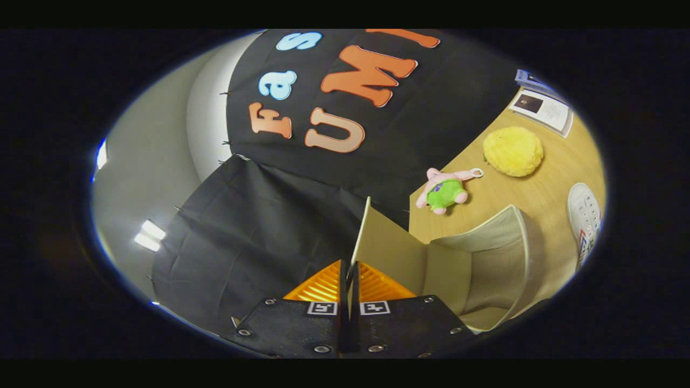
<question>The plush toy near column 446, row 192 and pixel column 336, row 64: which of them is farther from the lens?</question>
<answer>pixel column 336, row 64</answer>
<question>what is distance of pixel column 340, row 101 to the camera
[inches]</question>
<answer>21.6 in</answer>
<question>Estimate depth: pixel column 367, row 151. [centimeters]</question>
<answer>68.6 cm</answer>
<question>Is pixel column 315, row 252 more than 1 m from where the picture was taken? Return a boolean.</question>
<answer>false</answer>
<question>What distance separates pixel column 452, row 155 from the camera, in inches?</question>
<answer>20.4 in</answer>
